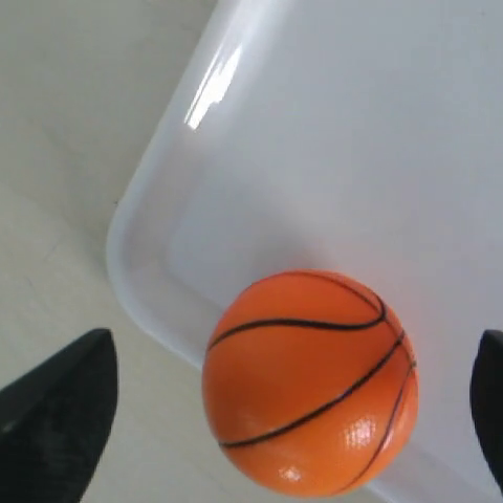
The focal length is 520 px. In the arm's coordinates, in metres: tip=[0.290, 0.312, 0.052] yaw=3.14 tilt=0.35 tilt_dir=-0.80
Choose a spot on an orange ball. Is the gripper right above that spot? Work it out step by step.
Orange ball: pixel (309, 376)
Going straight down, the gripper lands at: (298, 367)
Gap right in the picture ~ 0.004 m
Gap up in the picture ~ 0.000 m
Picture right, in the arm's axes = (cos(yaw), sin(yaw)) = (cos(3.14), sin(3.14)) = (-1.000, 0.002)
Picture up, in the arm's axes = (-sin(yaw), cos(yaw)) = (-0.002, -1.000)
Move = gap right * picture right + gap up * picture up = 0.004 * (-1.000, 0.002) + 0.000 * (-0.002, -1.000) = (-0.004, 0.000) m
Goal = tip + move = (0.290, 0.312) + (-0.004, 0.000) = (0.286, 0.312) m
Length of the move = sqrt((-0.004)**2 + 0.000**2) = 0.004 m
Lined up (within 0.02 m)? 0.004 < 0.02, so yes
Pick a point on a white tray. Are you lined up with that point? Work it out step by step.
White tray: pixel (435, 151)
Going straight down, the gripper lands at: (298, 367)
Gap right in the picture ~ 0.030 m
Gap up in the picture ~ 0.052 m
Picture right, in the arm's axes = (cos(yaw), sin(yaw)) = (cos(3.14), sin(3.14)) = (-1.000, 0.002)
Picture up, in the arm's axes = (-sin(yaw), cos(yaw)) = (-0.002, -1.000)
Move = gap right * picture right + gap up * picture up = 0.030 * (-1.000, 0.002) + 0.052 * (-0.002, -1.000) = (-0.030, -0.052) m
Goal = tip + move = (0.290, 0.312) + (-0.030, -0.052) = (0.260, 0.260) m
Length of the move = sqrt((-0.030)**2 + (-0.052)**2) = 0.060 m
Lined up (within 0.02 m)? 0.060 >= 0.02, so no
